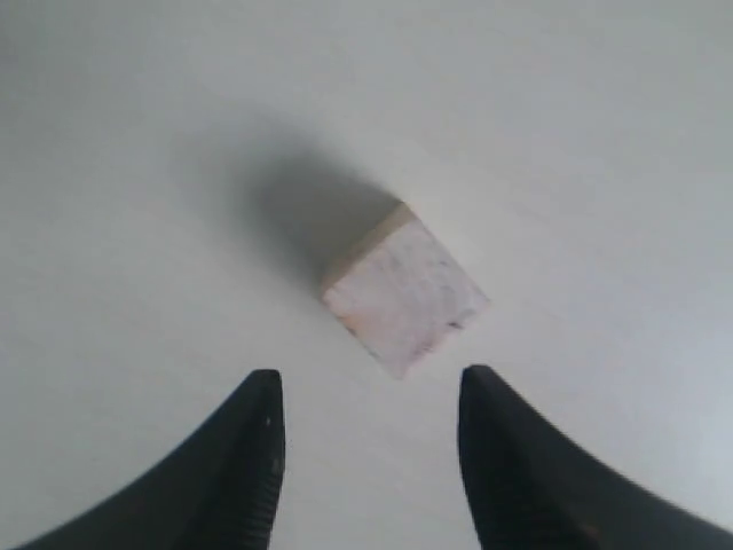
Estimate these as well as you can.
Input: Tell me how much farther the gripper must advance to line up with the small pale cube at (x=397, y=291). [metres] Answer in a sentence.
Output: Looking down the gripper's axis, the fingertips are behind the small pale cube at (x=397, y=291) by 0.057 metres.
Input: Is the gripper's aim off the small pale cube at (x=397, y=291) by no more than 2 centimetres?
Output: yep
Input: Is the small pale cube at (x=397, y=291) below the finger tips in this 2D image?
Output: Nope.
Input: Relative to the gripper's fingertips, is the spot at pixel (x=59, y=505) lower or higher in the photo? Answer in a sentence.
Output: In the photo, the spot at pixel (x=59, y=505) appears lower than the gripper's fingertips.
